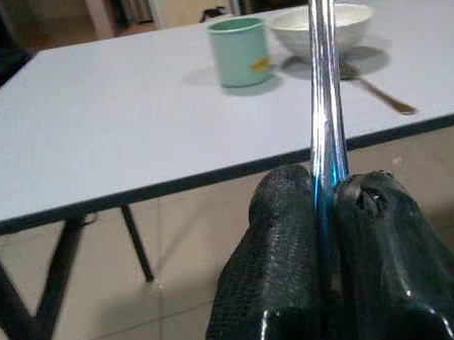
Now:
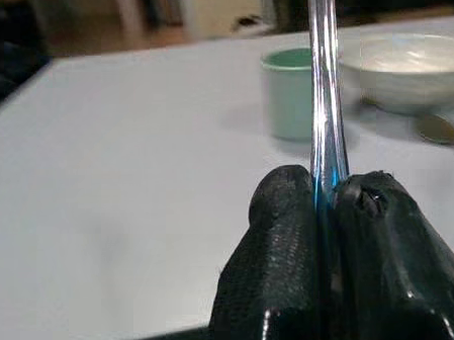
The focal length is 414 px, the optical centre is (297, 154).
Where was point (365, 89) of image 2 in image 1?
[288, 45]
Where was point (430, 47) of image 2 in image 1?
[343, 11]
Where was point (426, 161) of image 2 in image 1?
hidden
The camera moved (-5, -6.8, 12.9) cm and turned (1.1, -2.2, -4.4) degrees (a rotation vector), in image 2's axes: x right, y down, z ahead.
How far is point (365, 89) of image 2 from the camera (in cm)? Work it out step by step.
Same point in image 1: (288, 45)
Lens distortion: small
Without the rotation = (288, 45) rotated by (-1.1, 2.2, 4.4) degrees = (312, 54)
Disparity in x = 312 - 365 = -53 px
Pixels from centre = 312 - 297 = 15 px
Depth = (focal length * move right - pixels from centre * move ahead) / disparity = (414 * (-5) - 15 * 12.9) / (-53) = (-2070 - 193.5) / (-53) = -2263.5 / (-53) = 42.7 cm
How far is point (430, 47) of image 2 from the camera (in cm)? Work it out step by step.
Same point in image 1: (343, 11)
Lens distortion: small
Without the rotation = (343, 11) rotated by (-1.1, 2.2, 4.4) degrees = (369, 24)
Disparity in x = 369 - 430 = -61 px
Pixels from centre = 369 - 297 = 72 px
Depth = (focal length * move right - pixels from centre * move ahead) / disparity = (414 * (-5) - 72 * 12.9) / (-61) = (-2070 - 928.8) / (-61) = -2998.8 / (-61) = 49.2 cm
